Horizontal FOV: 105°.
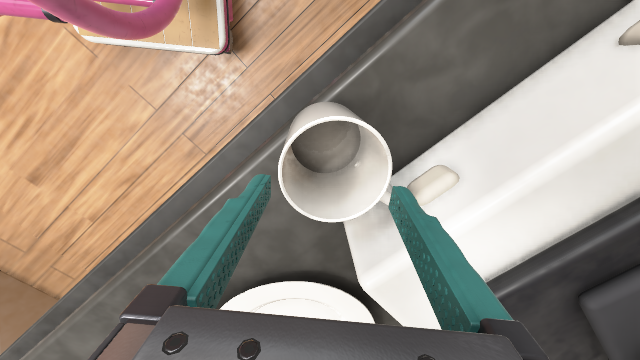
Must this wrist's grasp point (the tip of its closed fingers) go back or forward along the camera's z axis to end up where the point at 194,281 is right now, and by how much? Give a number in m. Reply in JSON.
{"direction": "back", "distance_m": 0.090}

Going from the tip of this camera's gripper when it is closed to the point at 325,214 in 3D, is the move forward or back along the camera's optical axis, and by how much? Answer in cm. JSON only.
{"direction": "forward", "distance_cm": 5.4}

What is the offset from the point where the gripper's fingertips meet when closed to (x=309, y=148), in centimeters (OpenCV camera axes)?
(-2.0, -4.5, 12.3)

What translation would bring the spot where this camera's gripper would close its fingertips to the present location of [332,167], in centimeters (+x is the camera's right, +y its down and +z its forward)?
(0.8, -2.3, 13.5)

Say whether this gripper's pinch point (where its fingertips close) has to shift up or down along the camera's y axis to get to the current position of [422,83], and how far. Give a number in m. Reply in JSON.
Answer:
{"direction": "up", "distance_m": 0.115}

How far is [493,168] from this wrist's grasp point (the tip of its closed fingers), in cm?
15.0

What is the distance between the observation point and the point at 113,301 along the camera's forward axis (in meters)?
0.380

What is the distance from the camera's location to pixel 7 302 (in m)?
1.373

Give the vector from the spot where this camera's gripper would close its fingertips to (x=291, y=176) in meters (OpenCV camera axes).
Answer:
(-0.035, -0.011, 0.072)

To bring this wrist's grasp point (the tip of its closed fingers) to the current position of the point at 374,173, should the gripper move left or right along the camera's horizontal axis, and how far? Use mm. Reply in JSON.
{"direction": "right", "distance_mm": 44}

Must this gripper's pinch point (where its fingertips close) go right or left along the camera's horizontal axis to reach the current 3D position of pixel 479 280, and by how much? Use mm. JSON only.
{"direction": "right", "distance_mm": 50}

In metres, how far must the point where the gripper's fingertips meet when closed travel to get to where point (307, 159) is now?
0.134

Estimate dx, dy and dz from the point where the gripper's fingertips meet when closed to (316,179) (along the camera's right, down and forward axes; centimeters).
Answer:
(-1.1, -0.8, 11.7)

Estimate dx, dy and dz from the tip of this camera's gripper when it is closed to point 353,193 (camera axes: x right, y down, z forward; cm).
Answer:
(2.6, 0.6, 7.7)

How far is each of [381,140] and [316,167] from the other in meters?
0.125

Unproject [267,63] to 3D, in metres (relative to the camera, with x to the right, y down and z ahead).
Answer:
(-0.228, -0.506, 1.071)

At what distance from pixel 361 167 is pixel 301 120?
9.0cm

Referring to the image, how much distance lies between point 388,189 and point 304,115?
0.113 metres

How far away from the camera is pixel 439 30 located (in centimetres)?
25.3

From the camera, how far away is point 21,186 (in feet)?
4.050
